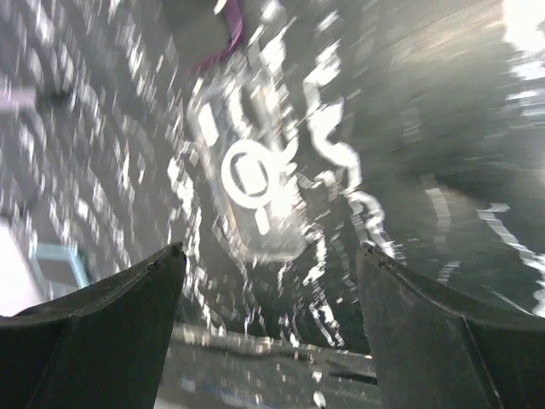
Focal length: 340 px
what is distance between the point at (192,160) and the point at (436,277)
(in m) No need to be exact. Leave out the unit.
0.23
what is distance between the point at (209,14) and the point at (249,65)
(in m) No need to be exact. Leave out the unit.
0.05
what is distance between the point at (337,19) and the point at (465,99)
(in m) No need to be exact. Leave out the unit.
0.09
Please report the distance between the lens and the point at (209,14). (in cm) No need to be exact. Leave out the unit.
25
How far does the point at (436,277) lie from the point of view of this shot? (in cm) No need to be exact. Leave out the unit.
23
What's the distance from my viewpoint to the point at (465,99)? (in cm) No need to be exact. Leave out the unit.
19
